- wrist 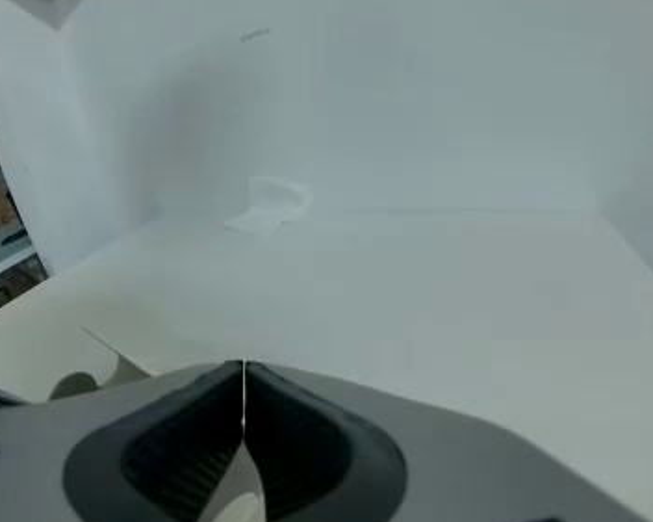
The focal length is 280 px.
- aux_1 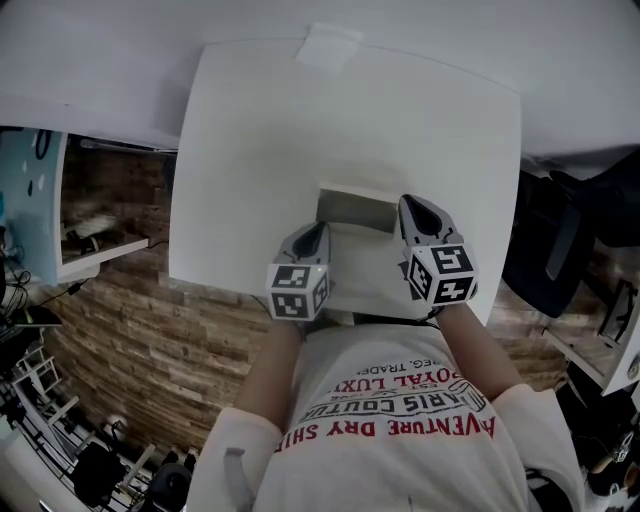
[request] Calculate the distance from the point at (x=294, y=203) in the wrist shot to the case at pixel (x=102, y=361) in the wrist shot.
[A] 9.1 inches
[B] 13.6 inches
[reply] [B]
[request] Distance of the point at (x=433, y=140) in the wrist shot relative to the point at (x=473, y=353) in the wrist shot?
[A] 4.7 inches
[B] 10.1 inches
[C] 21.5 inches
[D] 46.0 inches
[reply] [B]
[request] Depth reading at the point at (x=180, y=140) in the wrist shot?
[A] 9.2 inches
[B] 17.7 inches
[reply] [B]
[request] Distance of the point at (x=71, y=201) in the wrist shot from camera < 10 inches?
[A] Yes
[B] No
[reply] [B]
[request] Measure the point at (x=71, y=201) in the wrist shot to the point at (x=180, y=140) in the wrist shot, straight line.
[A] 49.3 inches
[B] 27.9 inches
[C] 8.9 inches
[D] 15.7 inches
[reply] [D]
